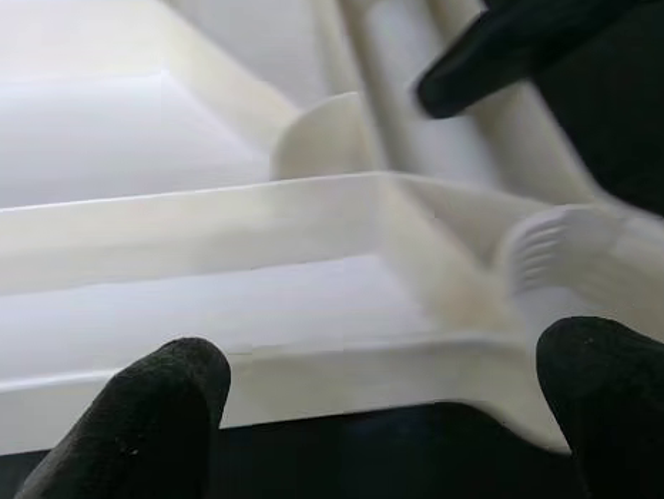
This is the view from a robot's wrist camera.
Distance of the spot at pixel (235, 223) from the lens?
~174 mm
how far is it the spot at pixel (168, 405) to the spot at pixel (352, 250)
~116 mm
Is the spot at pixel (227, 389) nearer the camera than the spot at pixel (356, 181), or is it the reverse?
the spot at pixel (227, 389)
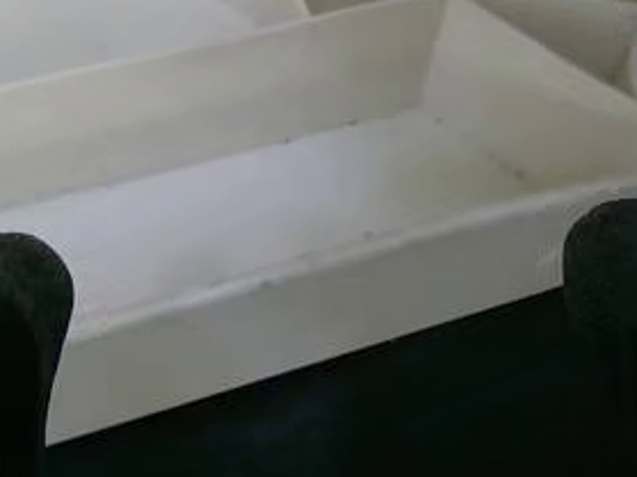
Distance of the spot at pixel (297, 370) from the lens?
~180 mm
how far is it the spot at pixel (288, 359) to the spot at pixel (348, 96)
~59 mm
